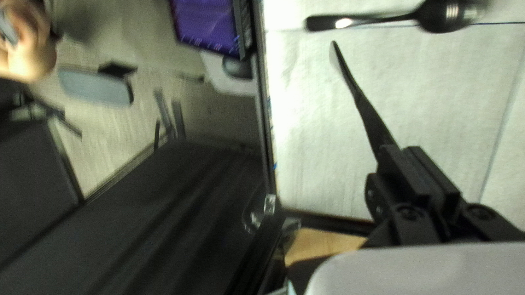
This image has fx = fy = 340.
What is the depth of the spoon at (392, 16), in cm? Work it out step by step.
True size ≈ 18.7 cm
Opposite edges: (310, 16), (480, 16)
Size in the image = 480 − 310 = 170 px
Depth = focal length × true size ÷ size in the image = 340 × 18.7 ÷ 170 = 37.4 cm
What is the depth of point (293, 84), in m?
0.49
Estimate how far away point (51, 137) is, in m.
2.13
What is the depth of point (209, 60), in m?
0.78
